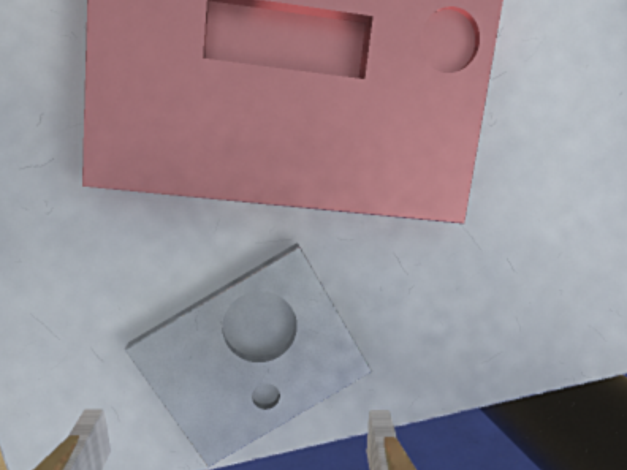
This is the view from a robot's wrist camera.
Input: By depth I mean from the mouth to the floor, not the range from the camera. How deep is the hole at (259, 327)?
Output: 7mm
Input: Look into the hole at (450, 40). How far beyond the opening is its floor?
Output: 4mm
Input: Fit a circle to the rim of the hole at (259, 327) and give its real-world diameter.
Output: 32mm
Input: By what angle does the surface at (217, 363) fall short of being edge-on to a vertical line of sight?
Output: 90°
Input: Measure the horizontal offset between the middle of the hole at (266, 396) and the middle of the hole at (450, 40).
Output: 164mm
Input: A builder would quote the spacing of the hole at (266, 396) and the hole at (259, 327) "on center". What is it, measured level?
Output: 32mm
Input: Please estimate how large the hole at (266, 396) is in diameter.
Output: 12mm
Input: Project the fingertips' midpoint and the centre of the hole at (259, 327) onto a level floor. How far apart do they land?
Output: 14mm
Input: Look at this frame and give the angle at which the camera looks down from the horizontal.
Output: 78°
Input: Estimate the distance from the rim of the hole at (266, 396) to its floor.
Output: 5mm
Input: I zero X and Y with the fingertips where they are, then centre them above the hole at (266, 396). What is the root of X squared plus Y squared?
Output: 28mm
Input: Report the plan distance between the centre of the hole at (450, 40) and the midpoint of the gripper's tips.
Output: 150mm
